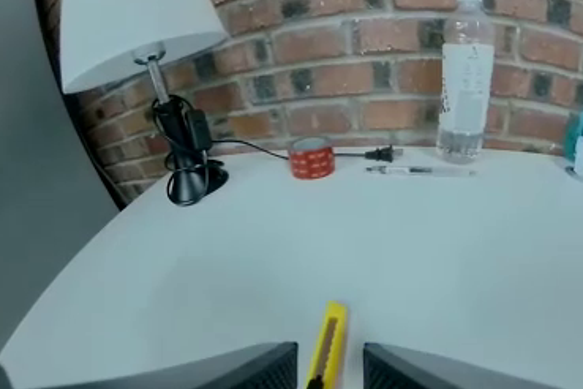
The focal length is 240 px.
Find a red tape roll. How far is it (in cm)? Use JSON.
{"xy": [312, 160], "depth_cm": 30.0}
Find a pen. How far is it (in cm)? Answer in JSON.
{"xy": [403, 169], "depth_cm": 30.0}
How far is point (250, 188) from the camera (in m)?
0.318
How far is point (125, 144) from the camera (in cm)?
47.6
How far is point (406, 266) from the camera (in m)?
0.187
